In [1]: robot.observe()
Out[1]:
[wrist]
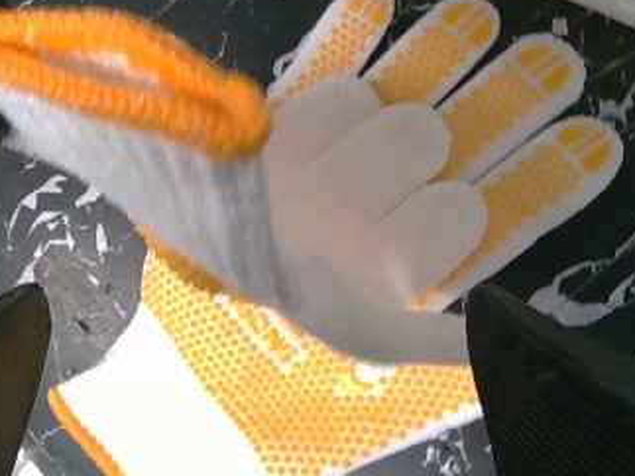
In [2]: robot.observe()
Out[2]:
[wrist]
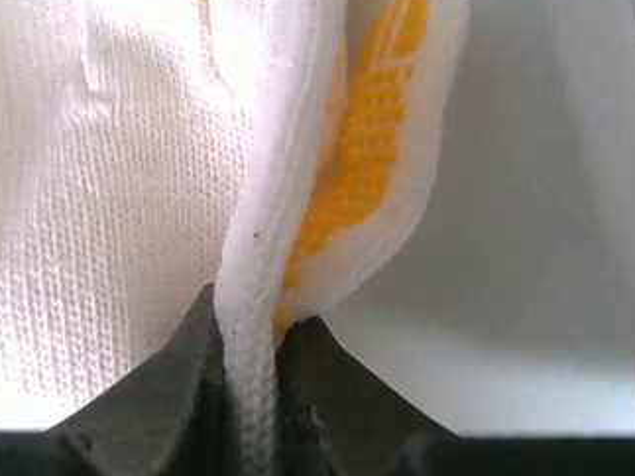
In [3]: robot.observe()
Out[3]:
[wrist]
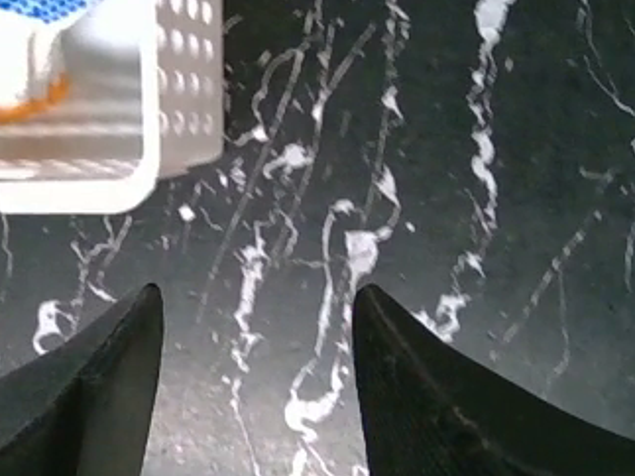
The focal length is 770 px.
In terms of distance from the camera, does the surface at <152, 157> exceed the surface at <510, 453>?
yes
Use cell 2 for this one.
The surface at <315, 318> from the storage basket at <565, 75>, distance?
Roughly 6.0 cm in a straight line.
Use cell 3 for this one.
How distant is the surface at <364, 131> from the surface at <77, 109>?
My estimate is 13.4 cm.
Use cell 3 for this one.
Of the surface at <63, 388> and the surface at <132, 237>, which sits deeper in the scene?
The surface at <132, 237> is the farther one.
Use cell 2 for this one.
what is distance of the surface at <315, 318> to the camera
Its depth is about 12.1 cm.
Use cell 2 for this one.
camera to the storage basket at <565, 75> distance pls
About 13.3 cm.
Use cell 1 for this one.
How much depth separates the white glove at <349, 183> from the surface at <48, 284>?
My estimate is 4.1 cm.
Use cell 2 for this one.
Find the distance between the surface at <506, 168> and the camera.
The surface at <506, 168> sits about 14.2 cm away.
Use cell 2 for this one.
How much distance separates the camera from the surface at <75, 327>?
Depth: 14.2 cm.
